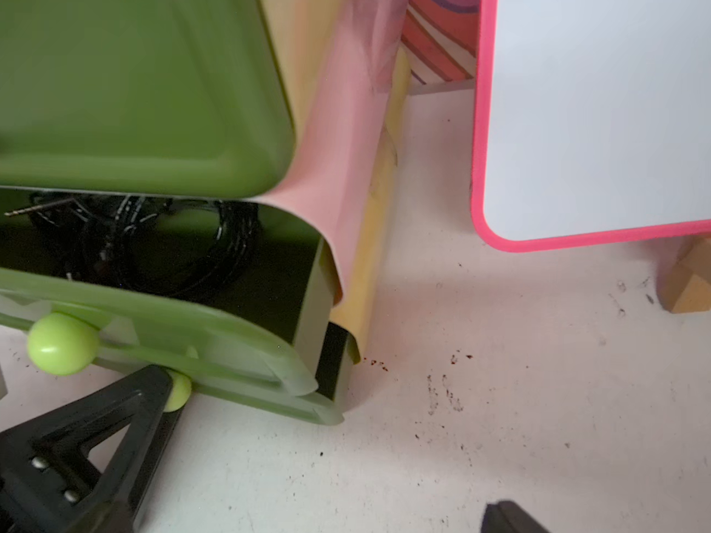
- If a tag for the gripper must sit beside it facing the wooden easel located at (704, 262), should it go on the gripper's left or right side?
- right
- Pulling the whiteboard located at (667, 104) toward the side edge of the photo it's farthest from: left or right?
- left
